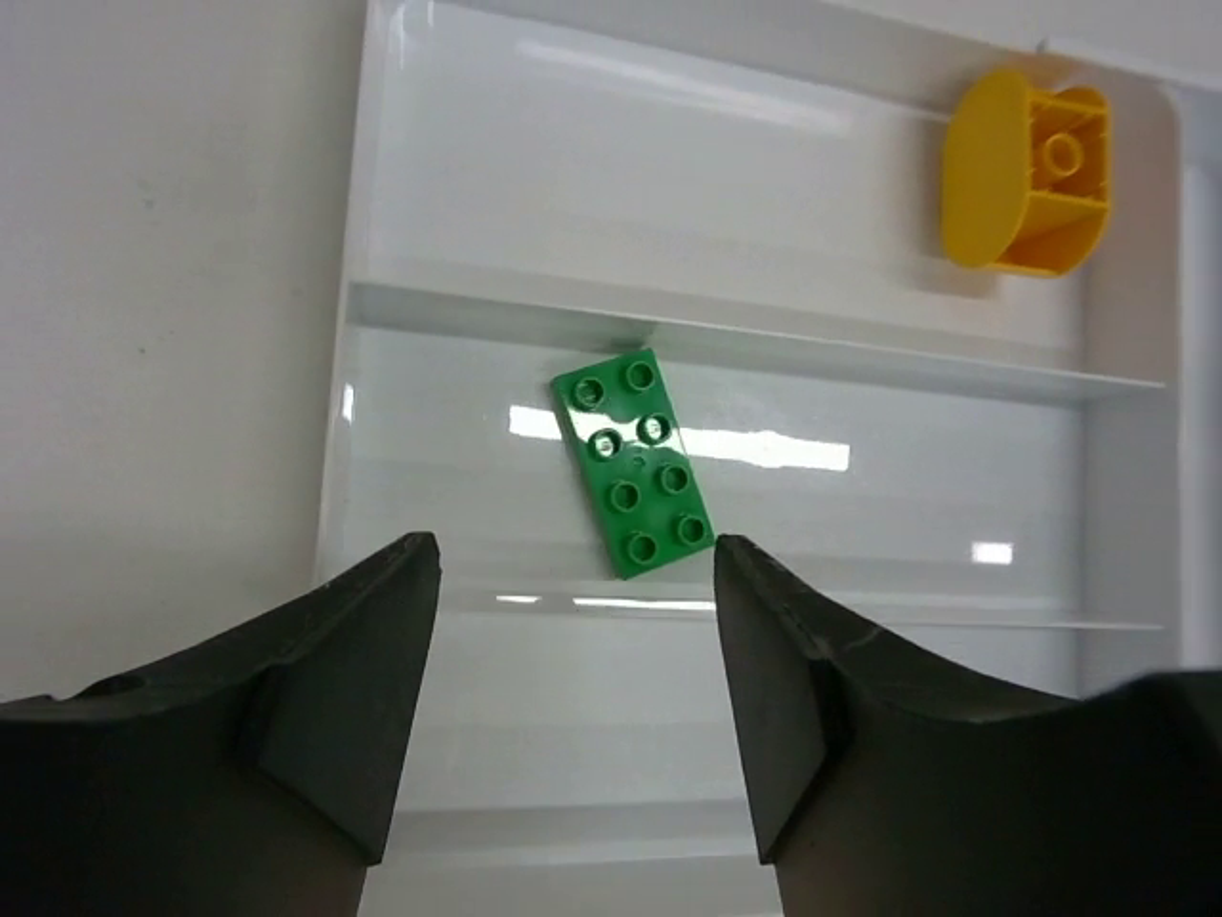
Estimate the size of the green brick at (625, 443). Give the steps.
Real span ≈ 6.2 cm
Edge pixels: (598, 364), (667, 562)
Span in the image = √((667 - 598)² + (562 - 364)²) = 210 px
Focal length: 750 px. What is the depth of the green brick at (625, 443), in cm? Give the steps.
Depth = focal length · real span / span in the image = 750 · 6.2 / 210 = 22.1 cm
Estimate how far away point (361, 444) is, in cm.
21.1
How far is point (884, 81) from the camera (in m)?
0.251
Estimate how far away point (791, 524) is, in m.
0.243
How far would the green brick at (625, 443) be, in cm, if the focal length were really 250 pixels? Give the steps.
Depth = focal length · real span / span in the image = 250 · 6.2 / 210 = 7.4 cm
